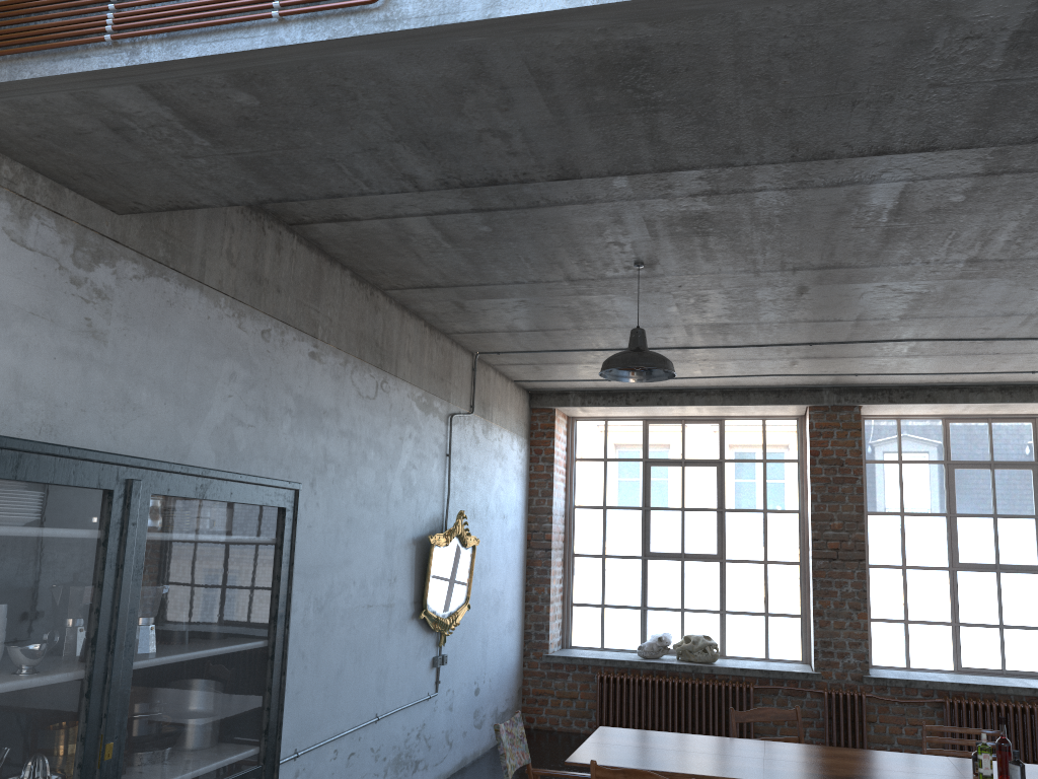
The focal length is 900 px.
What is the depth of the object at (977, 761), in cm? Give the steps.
Edge pixels: (976, 743), (978, 778)
Real span ≈ 19.1 cm
Span in the image = √((978 - 976)² + (778 - 743)²) = 35 px
Depth = focal length × real span / span in the image = 900 × 19.1 / 35 = 491.1 cm
